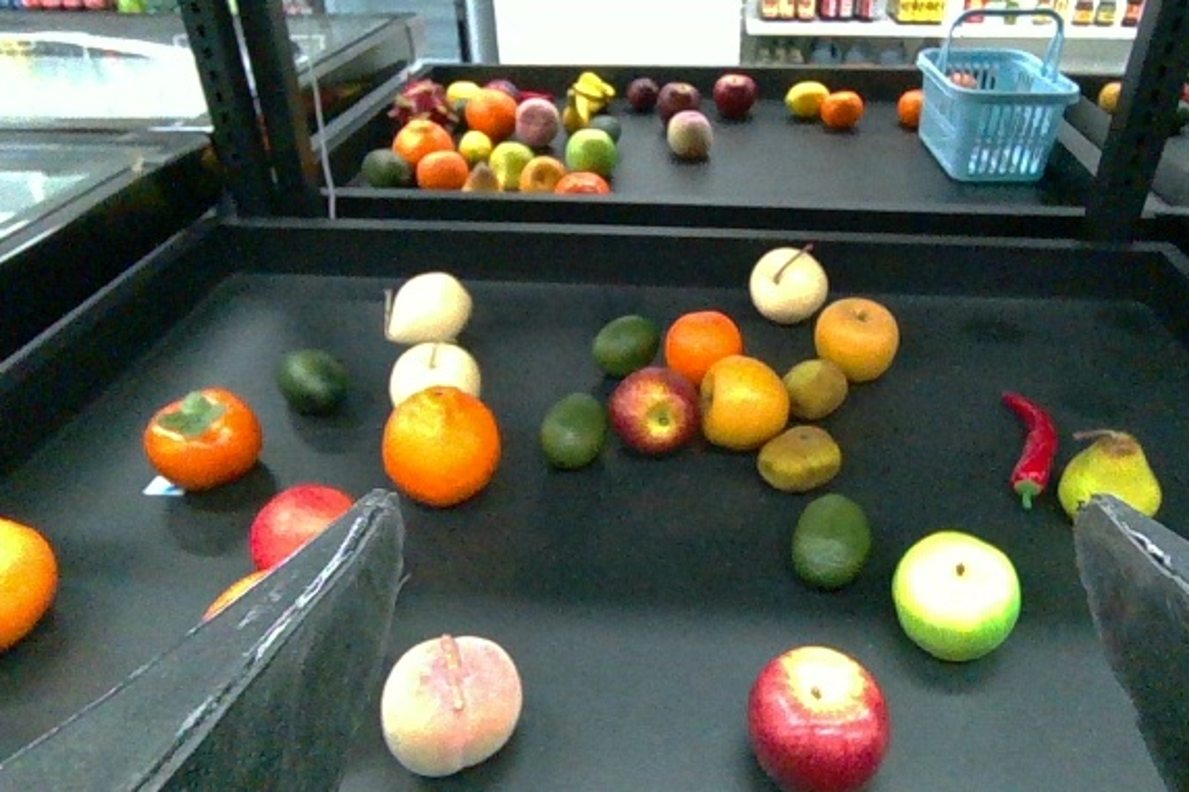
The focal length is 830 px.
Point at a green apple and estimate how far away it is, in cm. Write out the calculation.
Location: (955, 593)
Edge pixels: (957, 531), (957, 662)
Apparent span = 662 - 531 = 131 px
Physical span ~ 8.9 cm
Distance = focal length * physical span / apparent span = 830 * 8.9 / 131 = 56.4 cm
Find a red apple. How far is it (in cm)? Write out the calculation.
Location: (820, 722)
Edge pixels: (749, 726), (888, 726)
Apparent span = 888 - 749 = 139 px
Physical span ~ 8.1 cm
Distance = focal length * physical span / apparent span = 830 * 8.1 / 139 = 48.4 cm
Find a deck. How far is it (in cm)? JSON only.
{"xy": [626, 597], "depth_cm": 62.4}
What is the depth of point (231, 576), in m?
0.64
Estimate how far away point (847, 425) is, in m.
0.80
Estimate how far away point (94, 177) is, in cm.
95.9
